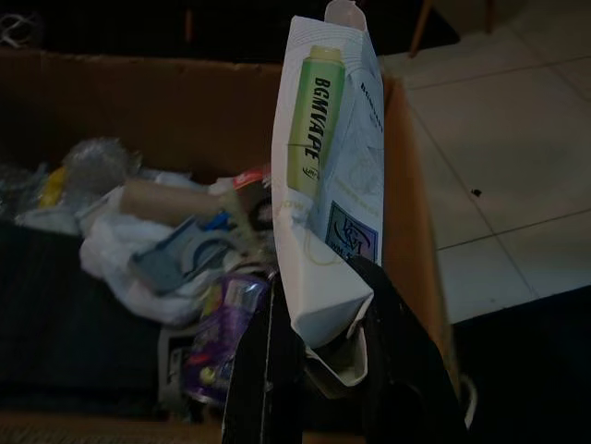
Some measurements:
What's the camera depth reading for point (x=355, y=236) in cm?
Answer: 11.7 centimetres
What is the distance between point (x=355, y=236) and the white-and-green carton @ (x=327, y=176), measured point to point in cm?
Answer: 2.2 centimetres
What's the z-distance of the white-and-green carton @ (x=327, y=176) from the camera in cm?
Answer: 11.0 centimetres
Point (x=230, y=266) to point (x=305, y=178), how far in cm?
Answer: 25.2 centimetres
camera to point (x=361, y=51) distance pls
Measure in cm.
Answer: 13.3 centimetres
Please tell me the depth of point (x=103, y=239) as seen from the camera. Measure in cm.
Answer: 34.7 centimetres
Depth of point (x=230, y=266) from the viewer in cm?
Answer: 33.3 centimetres
